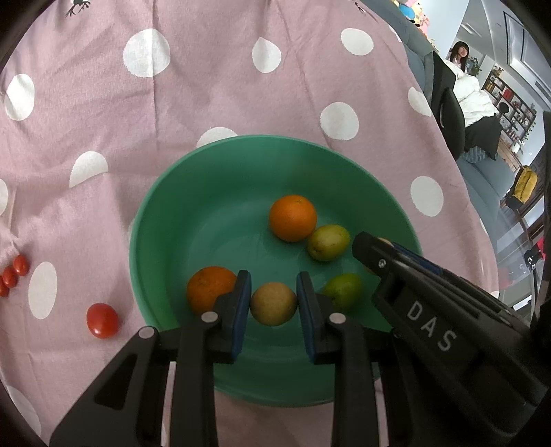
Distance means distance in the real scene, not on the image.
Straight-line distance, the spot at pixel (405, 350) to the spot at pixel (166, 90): 34 cm.
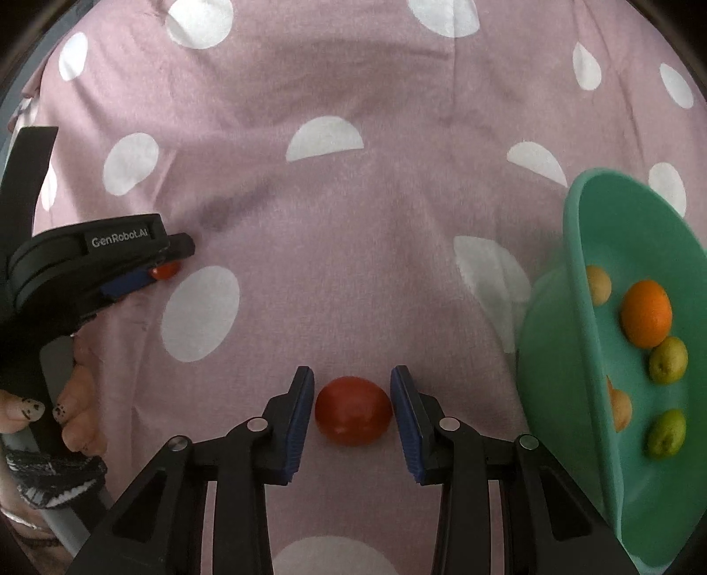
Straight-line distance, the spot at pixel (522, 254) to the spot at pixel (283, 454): 16 cm.
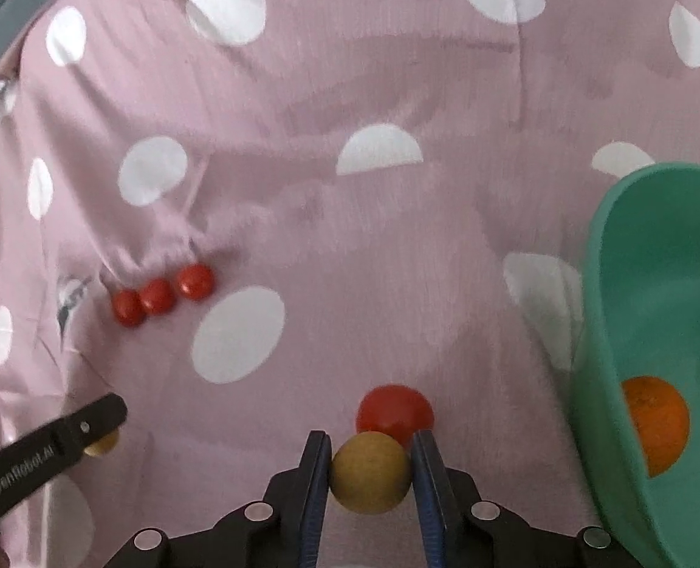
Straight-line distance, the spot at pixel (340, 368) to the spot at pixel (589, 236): 13 cm.
